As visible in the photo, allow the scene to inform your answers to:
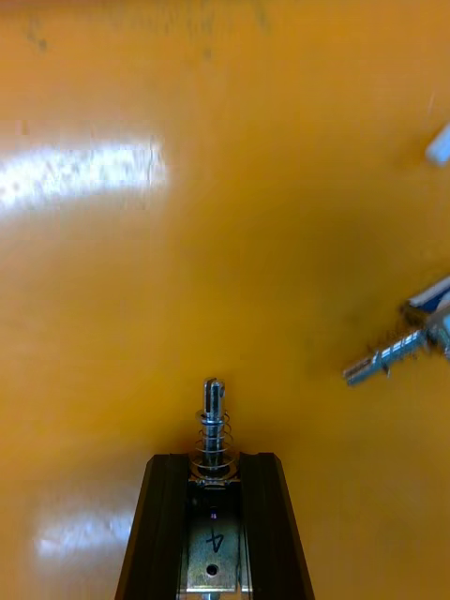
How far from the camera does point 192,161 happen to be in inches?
3.58

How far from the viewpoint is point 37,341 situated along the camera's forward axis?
0.098m

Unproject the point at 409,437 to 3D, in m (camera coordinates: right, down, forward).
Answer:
(0.056, 0.042, 0.106)

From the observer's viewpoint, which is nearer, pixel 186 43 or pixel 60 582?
pixel 186 43

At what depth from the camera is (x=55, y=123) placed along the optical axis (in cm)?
8.8

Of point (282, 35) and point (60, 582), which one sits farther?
point (60, 582)

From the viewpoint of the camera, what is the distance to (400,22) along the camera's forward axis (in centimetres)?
8.7

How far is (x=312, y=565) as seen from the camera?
113mm

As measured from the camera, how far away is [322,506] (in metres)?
0.109

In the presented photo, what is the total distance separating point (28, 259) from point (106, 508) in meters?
0.075

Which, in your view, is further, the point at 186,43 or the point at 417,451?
the point at 417,451

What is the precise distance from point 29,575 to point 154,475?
60 millimetres

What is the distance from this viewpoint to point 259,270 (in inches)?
3.78

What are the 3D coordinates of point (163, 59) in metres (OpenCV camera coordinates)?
(-0.012, -0.055, 0.087)

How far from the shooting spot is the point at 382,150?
92mm

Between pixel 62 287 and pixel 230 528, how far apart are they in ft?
0.240

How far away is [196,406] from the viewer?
10.2cm

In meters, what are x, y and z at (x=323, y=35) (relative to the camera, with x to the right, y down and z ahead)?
(0.026, -0.061, 0.087)

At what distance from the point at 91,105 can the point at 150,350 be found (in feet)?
0.206

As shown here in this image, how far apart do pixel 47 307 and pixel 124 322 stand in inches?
0.80

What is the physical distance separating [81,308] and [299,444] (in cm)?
7.2
